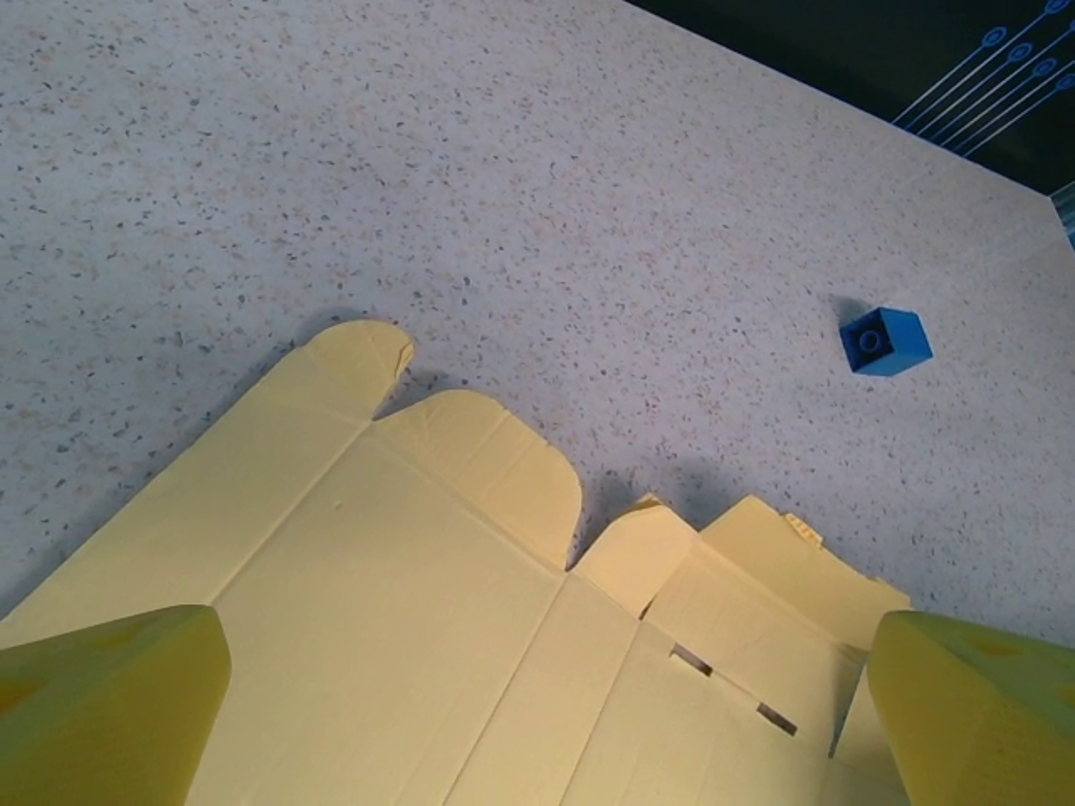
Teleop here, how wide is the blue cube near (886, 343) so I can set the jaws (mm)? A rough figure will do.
To fit around the blue cube near (886, 343), the fingers should spread 48 millimeters.
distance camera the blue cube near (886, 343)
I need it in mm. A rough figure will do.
From the viewpoint of this photo, the blue cube near (886, 343) is 404 millimeters away.
